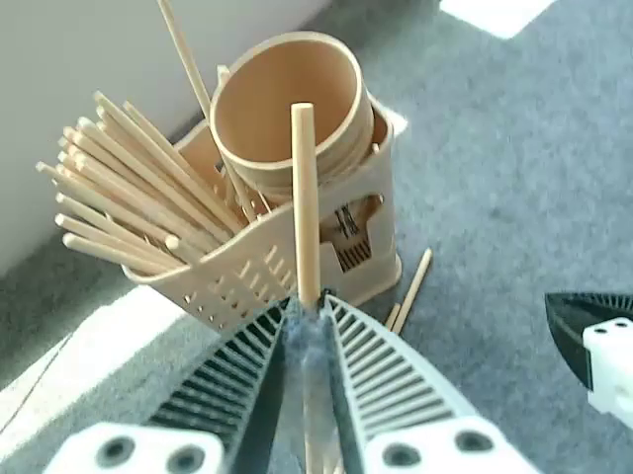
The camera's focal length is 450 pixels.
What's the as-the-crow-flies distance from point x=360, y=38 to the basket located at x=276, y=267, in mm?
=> approximately 344 millimeters
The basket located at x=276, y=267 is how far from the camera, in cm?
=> approximately 25.1 centimeters
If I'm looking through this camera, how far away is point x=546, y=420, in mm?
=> approximately 286 millimeters
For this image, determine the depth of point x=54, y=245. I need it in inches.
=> approximately 17.5 inches
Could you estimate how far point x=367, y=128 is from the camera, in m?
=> approximately 0.205 meters
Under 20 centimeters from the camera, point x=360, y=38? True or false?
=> false
